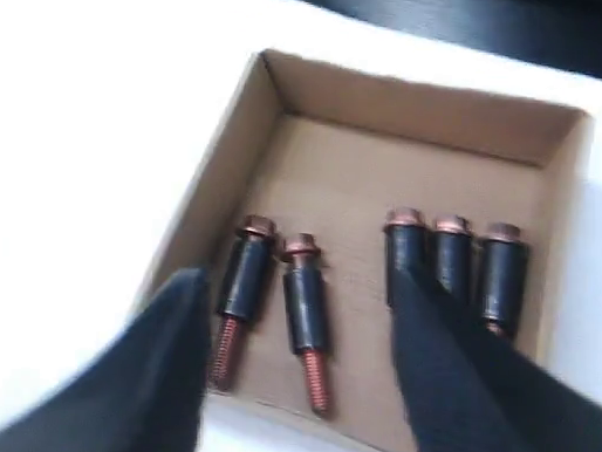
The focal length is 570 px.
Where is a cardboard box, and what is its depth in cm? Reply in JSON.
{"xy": [321, 145], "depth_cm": 26.2}
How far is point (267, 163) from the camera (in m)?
0.261
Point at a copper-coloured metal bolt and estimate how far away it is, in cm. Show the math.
Location: (306, 316)
Opposite edges: (298, 235), (317, 414)
Size in pixels = sqrt((317 - 298)^2 + (414 - 235)^2) = 180 px
Real size ≈ 6.8 cm
Distance = focal length * real size / size in pixels = 570 * 6.8 / 180 = 21.5 cm
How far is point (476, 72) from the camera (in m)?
0.263
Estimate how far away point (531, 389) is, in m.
0.073
